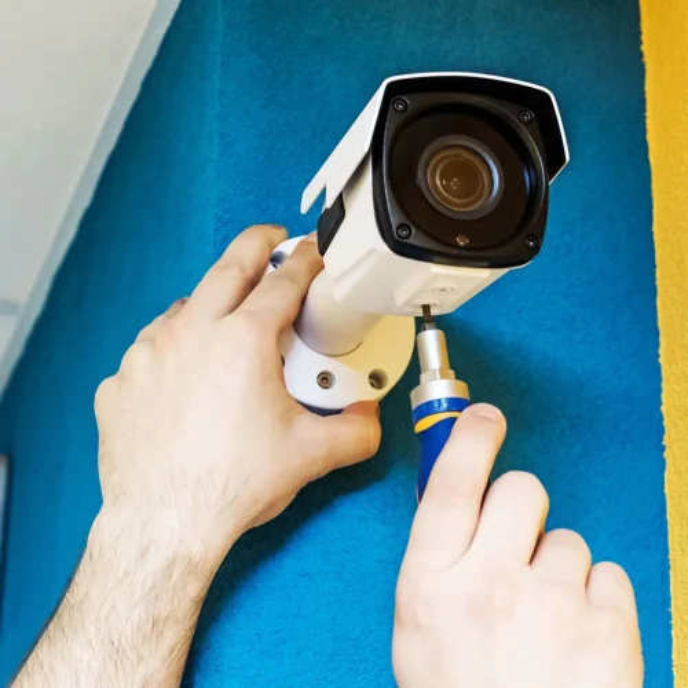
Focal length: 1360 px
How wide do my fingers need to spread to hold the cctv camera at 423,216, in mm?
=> 102
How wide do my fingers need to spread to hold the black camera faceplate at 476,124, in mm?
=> 93
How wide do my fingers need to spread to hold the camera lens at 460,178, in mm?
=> 38
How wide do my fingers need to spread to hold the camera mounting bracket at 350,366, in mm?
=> 104
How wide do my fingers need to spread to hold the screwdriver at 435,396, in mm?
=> 30
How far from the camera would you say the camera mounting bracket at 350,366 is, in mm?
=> 800
